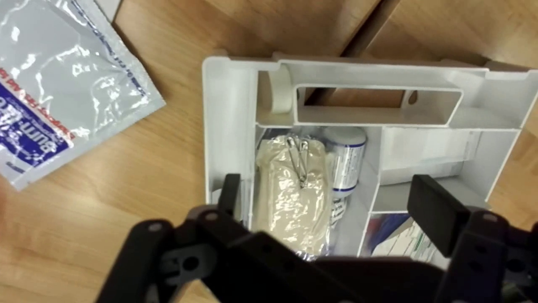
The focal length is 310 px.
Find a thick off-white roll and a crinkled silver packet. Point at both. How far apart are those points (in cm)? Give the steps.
Thick off-white roll: pixel (280, 90), depth ≈ 19.1 cm
Crinkled silver packet: pixel (84, 110), depth ≈ 21.7 cm
Difference in the image plane ≈ 13.7 cm
Depth difference = 21.7 - 19.1 = 2.6 cm
Straight-line distance = sqrt(difference in the image plane^2 + depth difference^2) = sqrt(13.7^2 + 2.6^2) = 13.9 cm
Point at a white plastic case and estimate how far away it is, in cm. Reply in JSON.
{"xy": [370, 116], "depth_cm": 22.7}
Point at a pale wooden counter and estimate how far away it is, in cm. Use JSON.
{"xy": [177, 156], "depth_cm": 25.1}
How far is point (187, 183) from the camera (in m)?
0.264
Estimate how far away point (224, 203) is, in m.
0.125
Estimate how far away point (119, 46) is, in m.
0.202
